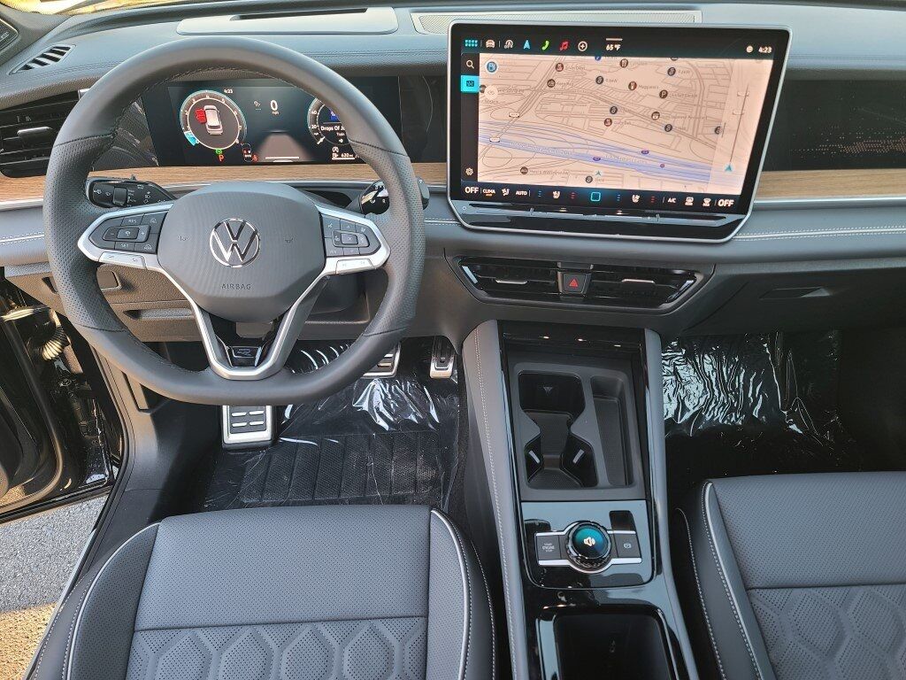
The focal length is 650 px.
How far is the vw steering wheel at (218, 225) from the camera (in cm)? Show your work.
Edge pixels: (42, 221), (425, 221)
True span ~ 38.3 cm
Span in pixels = 425 - 42 = 383 px
Distance from the camera = focal length * true span / span in pixels = 650 * 38.3 / 383 = 65.0 cm
